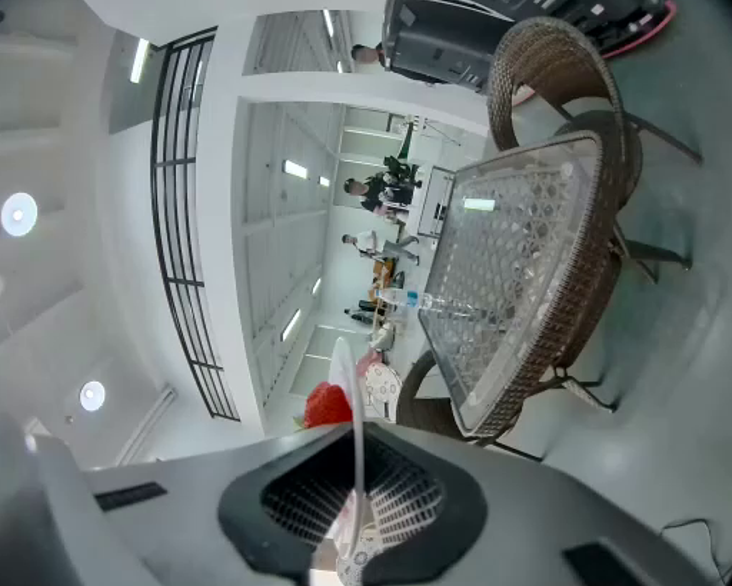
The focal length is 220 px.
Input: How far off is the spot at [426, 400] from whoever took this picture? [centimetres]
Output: 88.9
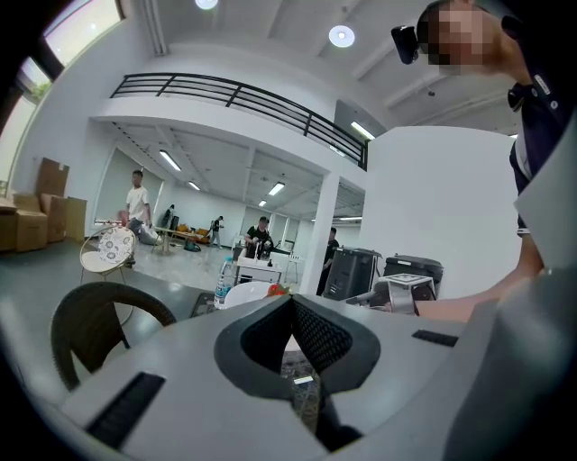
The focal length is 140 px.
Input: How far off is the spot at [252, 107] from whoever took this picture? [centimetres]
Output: 183.3
